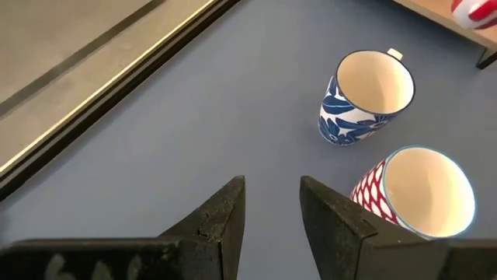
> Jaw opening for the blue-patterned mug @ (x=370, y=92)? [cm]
7.9
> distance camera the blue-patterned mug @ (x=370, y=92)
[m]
0.300
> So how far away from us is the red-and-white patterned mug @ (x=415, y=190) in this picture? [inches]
10.8
